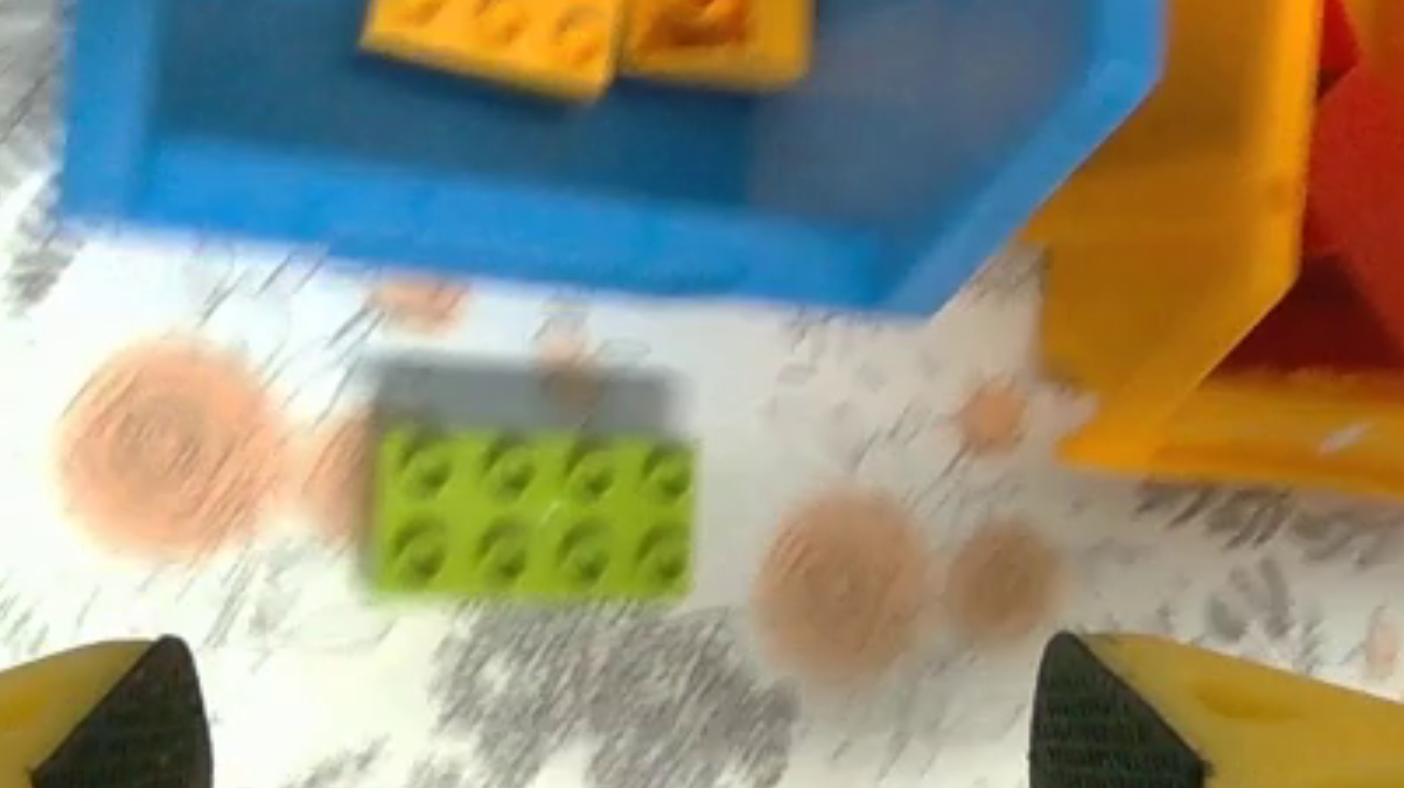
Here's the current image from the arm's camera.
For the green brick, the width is 0.030 m.
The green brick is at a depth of 0.260 m.
